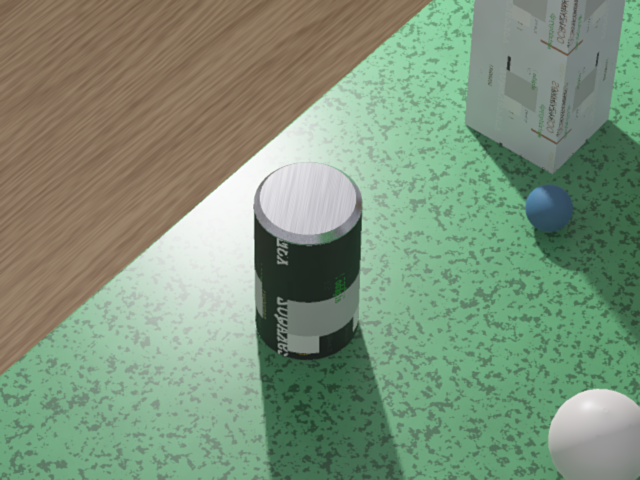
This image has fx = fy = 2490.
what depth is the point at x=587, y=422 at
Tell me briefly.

It's roughly 4.8 feet from the lens.

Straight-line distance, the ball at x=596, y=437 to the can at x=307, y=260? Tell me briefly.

Approximately 0.7 feet.

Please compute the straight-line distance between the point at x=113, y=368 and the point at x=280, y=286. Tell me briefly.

Somewhere around 0.4 feet.

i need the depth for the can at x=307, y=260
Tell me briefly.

Looks like 4.9 feet.

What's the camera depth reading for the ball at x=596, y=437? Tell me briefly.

Depth: 4.8 feet.

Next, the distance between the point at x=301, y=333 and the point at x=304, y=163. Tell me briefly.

About 0.4 feet, straight-line.

